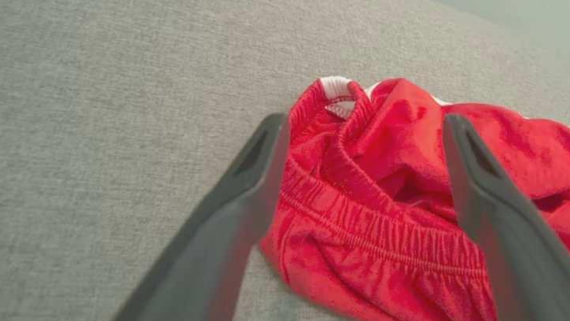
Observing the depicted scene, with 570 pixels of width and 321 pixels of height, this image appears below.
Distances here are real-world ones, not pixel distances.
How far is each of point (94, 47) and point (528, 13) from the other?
0.861 m

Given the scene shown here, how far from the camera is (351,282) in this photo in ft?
0.570

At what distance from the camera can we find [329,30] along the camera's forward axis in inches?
10.67

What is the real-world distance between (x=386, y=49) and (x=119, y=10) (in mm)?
180

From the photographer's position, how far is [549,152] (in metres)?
0.174

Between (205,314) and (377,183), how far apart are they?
5.26 inches

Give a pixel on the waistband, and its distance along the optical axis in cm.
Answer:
(378, 219), 17.5 cm

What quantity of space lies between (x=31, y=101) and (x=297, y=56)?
0.139 meters

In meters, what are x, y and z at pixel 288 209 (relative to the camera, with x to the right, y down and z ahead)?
(0.002, 0.022, 0.179)

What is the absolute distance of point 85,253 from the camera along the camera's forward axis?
0.535 ft

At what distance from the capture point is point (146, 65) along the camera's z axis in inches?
8.19

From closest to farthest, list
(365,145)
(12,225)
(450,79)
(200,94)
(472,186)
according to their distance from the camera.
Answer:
(472,186) < (12,225) < (365,145) < (200,94) < (450,79)

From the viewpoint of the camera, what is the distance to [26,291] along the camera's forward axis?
0.154m

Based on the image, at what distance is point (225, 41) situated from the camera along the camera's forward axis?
0.232 m

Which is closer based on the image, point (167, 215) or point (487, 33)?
point (167, 215)

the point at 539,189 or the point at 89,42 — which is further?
the point at 89,42

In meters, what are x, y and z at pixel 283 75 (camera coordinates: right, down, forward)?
(-0.001, -0.052, 0.233)

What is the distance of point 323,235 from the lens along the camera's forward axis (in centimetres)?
17.6
